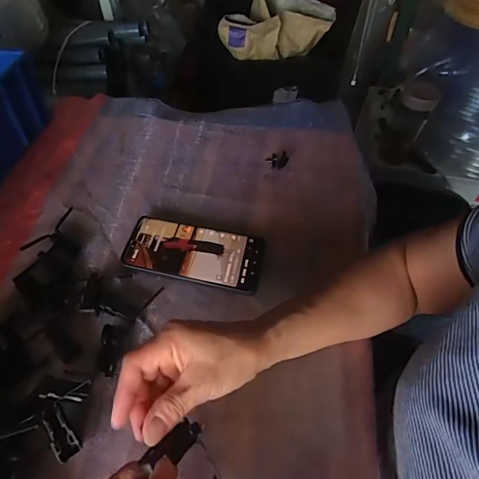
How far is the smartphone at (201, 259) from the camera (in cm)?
47.0
